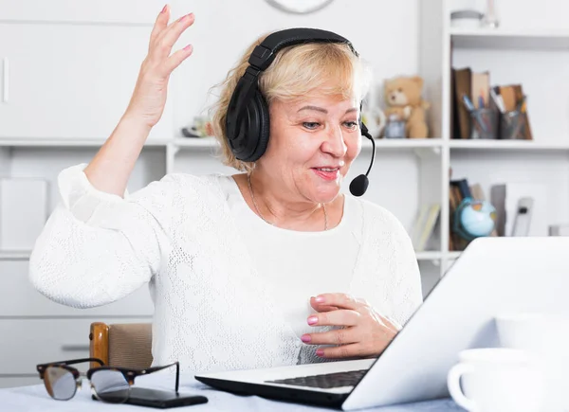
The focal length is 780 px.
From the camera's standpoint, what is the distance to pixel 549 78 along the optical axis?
3129mm

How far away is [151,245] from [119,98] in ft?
4.90

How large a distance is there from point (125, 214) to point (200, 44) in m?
1.83

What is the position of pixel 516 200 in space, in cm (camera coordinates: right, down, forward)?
(89, -2, 301)

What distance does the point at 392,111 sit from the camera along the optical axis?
2.92 m

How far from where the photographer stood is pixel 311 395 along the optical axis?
772mm

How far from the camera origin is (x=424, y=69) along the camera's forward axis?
303cm

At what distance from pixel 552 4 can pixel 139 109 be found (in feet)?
7.92

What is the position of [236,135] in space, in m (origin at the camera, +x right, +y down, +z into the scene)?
(-0.08, -0.12, 1.38)

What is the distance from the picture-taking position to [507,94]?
117 inches

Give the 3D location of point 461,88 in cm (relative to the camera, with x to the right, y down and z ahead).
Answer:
(65, -43, 286)

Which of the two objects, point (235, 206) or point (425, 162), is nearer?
point (235, 206)

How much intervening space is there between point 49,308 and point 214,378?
1.95 metres

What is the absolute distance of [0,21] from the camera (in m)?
2.70

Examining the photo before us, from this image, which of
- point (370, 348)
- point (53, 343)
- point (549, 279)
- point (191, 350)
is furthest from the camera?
point (53, 343)

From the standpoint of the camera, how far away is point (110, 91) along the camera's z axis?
2715 millimetres

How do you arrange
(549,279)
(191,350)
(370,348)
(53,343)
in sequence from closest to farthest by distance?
(549,279)
(370,348)
(191,350)
(53,343)

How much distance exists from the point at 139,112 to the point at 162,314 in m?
0.39

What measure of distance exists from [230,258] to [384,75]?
6.10 feet

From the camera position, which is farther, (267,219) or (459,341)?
(267,219)

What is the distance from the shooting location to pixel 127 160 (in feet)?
3.85

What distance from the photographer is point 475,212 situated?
280 centimetres

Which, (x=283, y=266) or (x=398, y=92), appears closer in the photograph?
(x=283, y=266)
